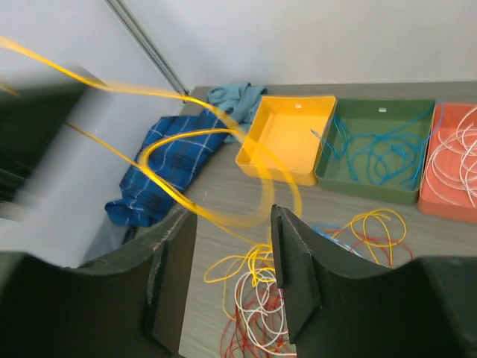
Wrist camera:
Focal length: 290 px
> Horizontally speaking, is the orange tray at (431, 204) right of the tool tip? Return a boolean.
true
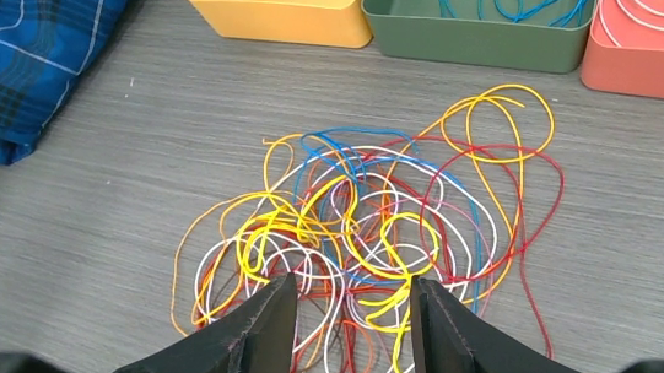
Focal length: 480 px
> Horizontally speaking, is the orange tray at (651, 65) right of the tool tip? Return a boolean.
true
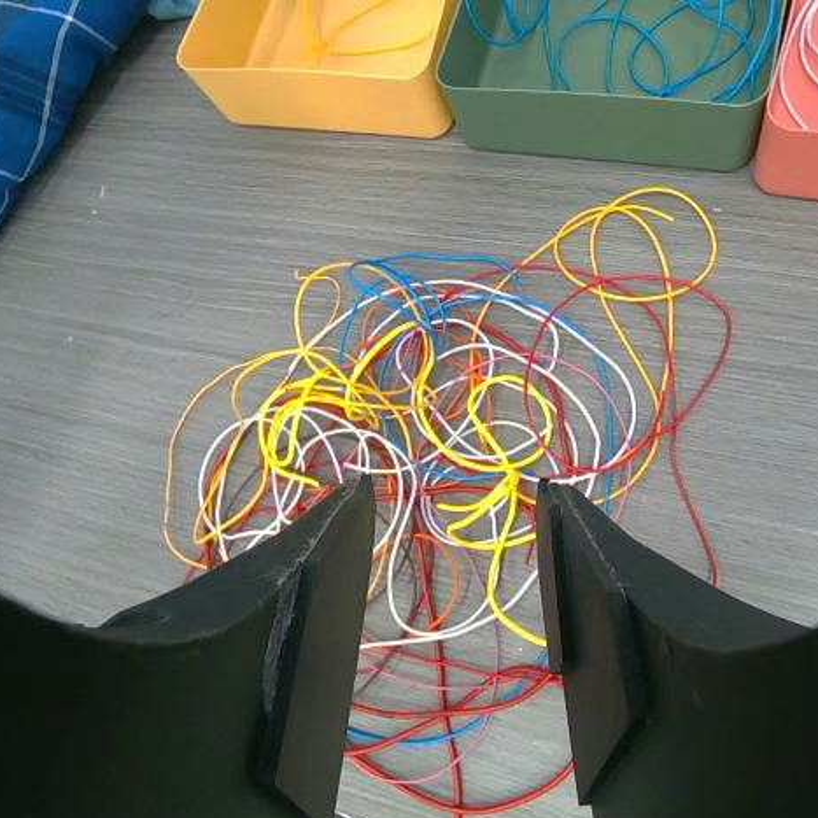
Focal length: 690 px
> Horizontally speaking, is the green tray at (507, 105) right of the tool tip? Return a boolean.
true
